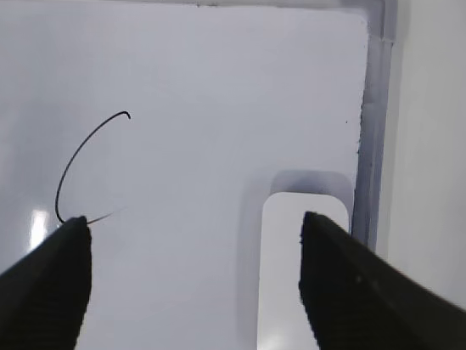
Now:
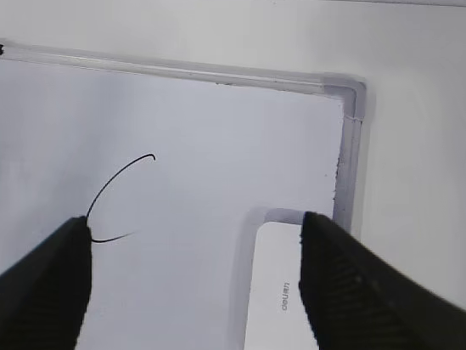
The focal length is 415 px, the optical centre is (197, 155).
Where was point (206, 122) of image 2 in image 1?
[190, 62]
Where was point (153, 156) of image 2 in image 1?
[127, 114]
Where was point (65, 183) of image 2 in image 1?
[27, 155]
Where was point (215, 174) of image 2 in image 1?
[206, 130]
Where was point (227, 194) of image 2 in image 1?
[224, 154]
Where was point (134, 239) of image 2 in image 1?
[117, 217]
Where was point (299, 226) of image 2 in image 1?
[315, 190]
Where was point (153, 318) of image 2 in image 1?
[149, 308]
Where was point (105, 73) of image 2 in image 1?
[54, 4]
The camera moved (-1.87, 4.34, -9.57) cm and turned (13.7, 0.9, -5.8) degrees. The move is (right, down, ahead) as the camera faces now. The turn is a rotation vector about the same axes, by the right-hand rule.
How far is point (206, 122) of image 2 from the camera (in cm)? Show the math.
Same point in image 1: (190, 62)
Lens distortion: small
Corrected for the turn = (190, 62) rotated by (-13.7, -0.9, 5.8) degrees = (188, 162)
Disparity in y = 162 - 122 = 40 px
Pixels from centre = 162 - 155 = 7 px
Depth = (focal length * move down - pixels from centre * move ahead) / disparity = (415 * 4.34 - 7 * (-9.57)) / 40 = (1801.1 - (-66.99)) / 40 = 1868.09 / 40 = 46.7 cm
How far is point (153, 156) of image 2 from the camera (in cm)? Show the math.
Same point in image 1: (127, 114)
Lens distortion: small
Corrected for the turn = (127, 114) rotated by (-13.7, -0.9, 5.8) degrees = (120, 206)
Disparity in y = 206 - 156 = 50 px
Pixels from centre = 206 - 155 = 51 px
Depth = (focal length * move down - pixels from centre * move ahead) / disparity = (415 * 4.34 - 51 * (-9.57)) / 50 = (1801.1 - (-488.07)) / 50 = 2289.17 / 50 = 45.8 cm
